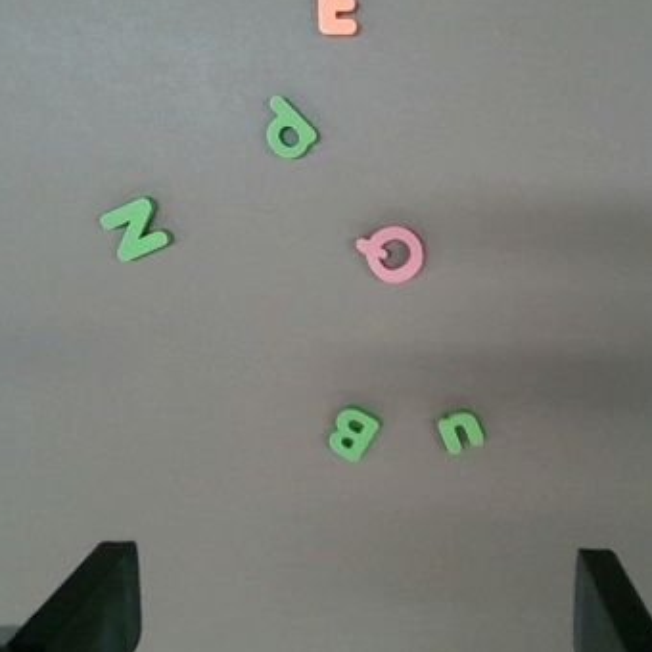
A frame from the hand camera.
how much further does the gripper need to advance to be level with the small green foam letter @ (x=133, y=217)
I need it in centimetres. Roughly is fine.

About 27 cm, forward only.

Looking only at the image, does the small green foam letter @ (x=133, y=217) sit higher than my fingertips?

Yes.

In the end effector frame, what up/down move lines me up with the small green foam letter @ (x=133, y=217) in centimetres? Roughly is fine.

Shift 9 cm up to line up.

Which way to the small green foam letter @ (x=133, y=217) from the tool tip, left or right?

Left, as far as I can tell.

